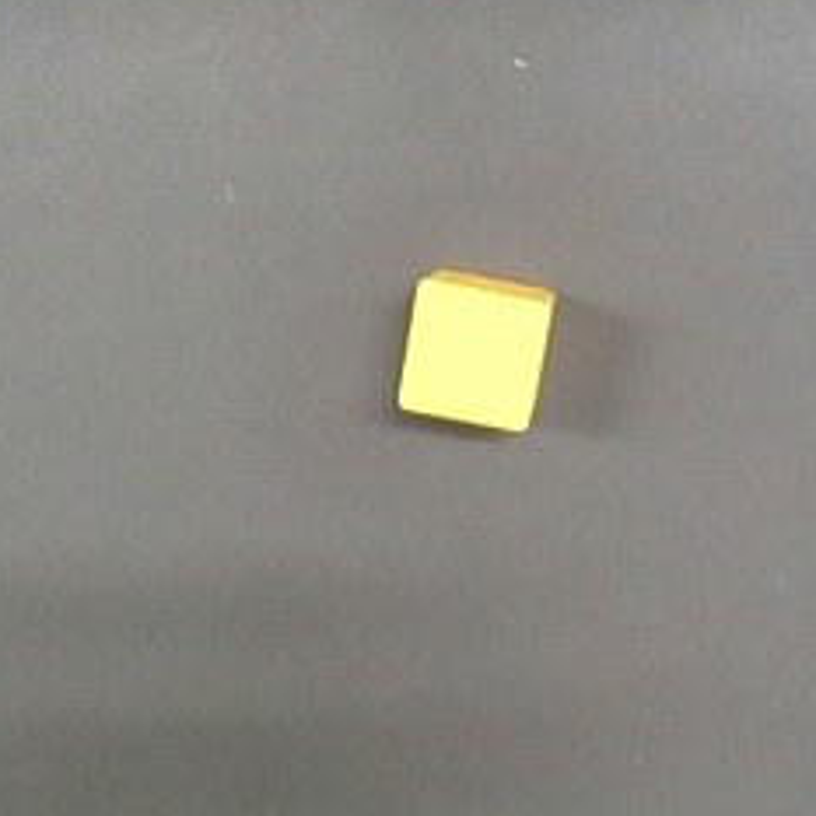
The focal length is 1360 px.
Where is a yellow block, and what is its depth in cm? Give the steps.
Pixel: (481, 330)
Endpoints: (462, 423), (489, 278)
Span in the image = √((489 - 462)² + (423 - 278)²) = 147 px
Actual span ≈ 5.4 cm
Depth = focal length · actual span / span in the image = 1360 · 5.4 / 147 = 50.0 cm
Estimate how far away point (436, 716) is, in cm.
58.2
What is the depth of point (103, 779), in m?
0.598
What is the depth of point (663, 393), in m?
0.550
